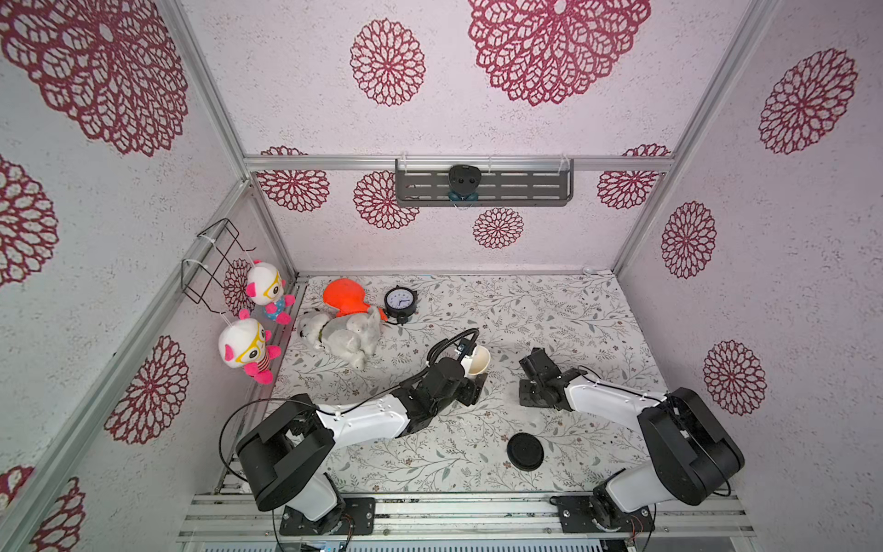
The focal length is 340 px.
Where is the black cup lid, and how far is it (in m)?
(525, 450), 0.838 m
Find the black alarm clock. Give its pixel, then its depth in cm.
(401, 302), 111.9 cm
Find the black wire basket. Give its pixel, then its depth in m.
(206, 276), 0.770 m
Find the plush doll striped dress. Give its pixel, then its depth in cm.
(243, 343), 81.6 cm
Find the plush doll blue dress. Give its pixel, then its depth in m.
(265, 285), 0.940 m
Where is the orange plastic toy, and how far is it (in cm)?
(347, 295), 108.1 cm
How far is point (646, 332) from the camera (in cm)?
112.4
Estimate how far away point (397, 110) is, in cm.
85.9
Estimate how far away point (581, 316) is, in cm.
112.0
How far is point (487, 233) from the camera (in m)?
1.17
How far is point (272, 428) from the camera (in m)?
0.47
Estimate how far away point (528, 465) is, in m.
0.83
